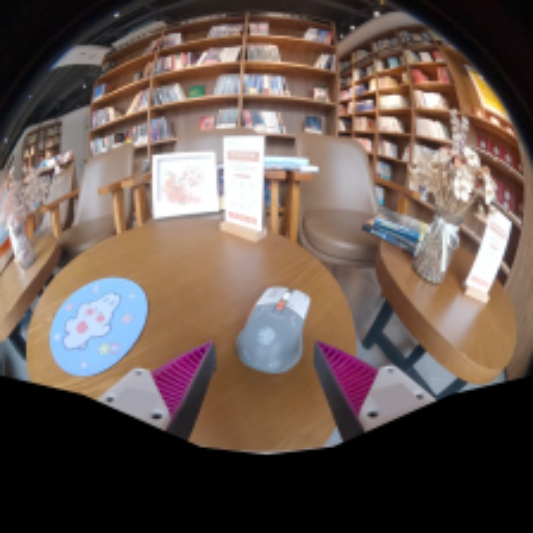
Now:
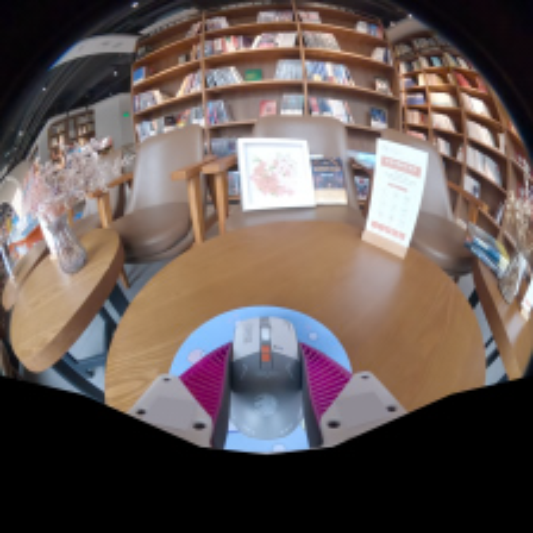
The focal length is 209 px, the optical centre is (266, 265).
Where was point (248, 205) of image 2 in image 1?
[158, 214]
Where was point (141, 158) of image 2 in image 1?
[86, 175]
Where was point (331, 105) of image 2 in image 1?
[265, 117]
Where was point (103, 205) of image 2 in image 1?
[54, 218]
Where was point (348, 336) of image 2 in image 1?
[157, 298]
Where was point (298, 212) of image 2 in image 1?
[200, 217]
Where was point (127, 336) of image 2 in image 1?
[44, 300]
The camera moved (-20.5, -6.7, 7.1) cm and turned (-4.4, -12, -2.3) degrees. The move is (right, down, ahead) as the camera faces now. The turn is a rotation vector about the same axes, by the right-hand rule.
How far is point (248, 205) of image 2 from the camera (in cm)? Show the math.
Match in image 1: (158, 214)
Lens distortion: too large to triangulate
Depth ~ 75.0 cm
